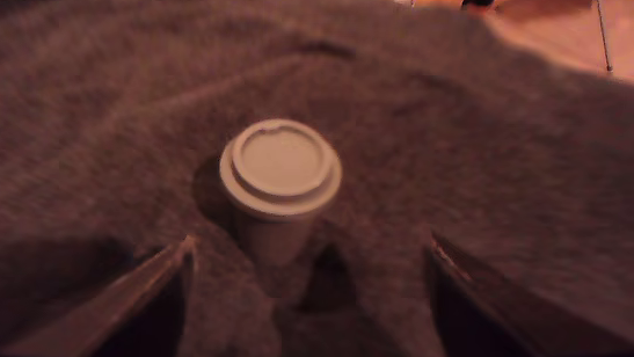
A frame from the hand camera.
Quick check: width of the cup (metres)? Reply in plain English.
About 0.034 meters across.
What's the length of the vector from the fuzzy dark table cloth at 89,70 to the cup at 279,170 (metres)? Reply in plain English.
The distance is about 0.126 meters.
depth check: the fuzzy dark table cloth vs the cup, which is farther
Reply in plain English.
I think the fuzzy dark table cloth.
